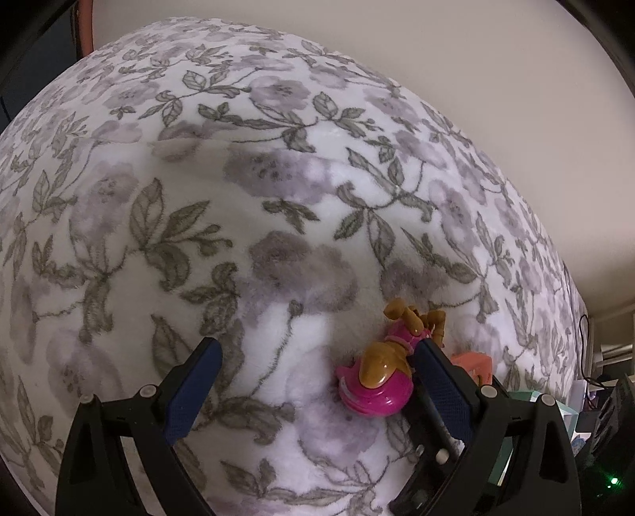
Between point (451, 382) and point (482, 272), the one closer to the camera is point (451, 382).
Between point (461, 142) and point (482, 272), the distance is 19.4 cm.
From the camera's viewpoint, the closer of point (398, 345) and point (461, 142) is point (398, 345).
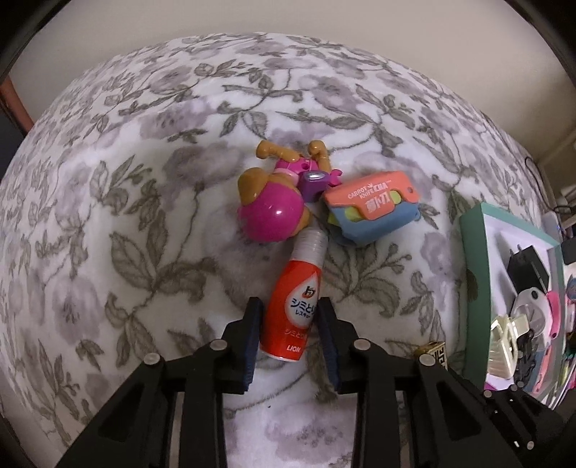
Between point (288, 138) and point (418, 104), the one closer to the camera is point (288, 138).
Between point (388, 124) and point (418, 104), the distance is 9.4 cm.
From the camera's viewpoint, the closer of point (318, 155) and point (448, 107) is point (318, 155).
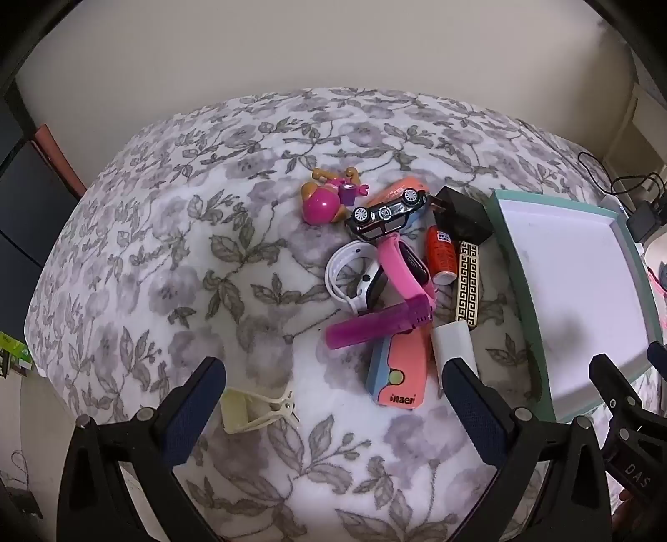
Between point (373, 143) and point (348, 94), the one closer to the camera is point (373, 143).
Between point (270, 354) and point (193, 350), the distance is 7.5 cm.
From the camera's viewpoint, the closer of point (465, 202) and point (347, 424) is point (347, 424).
